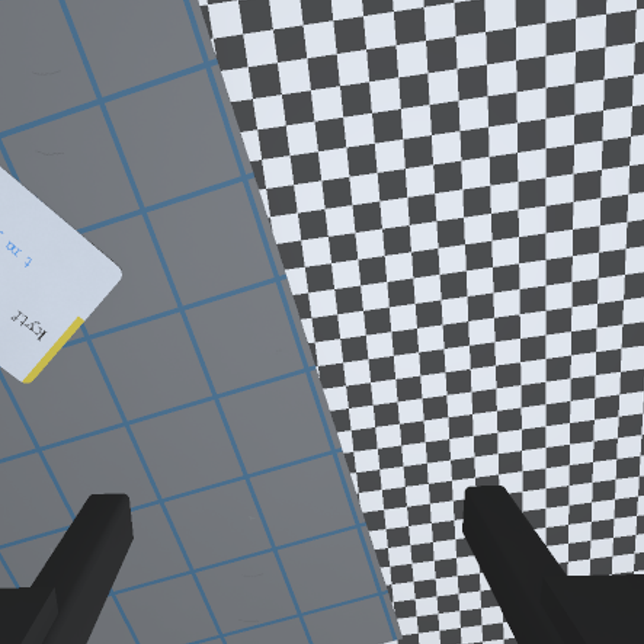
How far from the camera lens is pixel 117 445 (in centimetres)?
20.0

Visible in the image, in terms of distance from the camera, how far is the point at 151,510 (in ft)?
0.683

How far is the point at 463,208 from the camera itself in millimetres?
185

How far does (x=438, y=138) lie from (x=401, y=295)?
0.050m

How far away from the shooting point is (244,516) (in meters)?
0.212

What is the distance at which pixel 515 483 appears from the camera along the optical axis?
0.216 metres

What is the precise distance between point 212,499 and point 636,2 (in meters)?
0.208

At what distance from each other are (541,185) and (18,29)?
0.532 feet

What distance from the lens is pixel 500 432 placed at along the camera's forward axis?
20.9 centimetres

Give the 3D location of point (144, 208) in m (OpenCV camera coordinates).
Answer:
(-0.056, -0.035, 0.177)

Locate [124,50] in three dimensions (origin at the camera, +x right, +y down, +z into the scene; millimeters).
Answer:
(-57, -78, 165)

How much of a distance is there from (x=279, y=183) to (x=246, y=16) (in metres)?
0.047

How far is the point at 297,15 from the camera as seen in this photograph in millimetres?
166

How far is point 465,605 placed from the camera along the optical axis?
23.1 cm

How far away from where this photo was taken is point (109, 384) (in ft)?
0.633

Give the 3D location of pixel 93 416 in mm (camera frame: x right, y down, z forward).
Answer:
(-80, 33, 196)
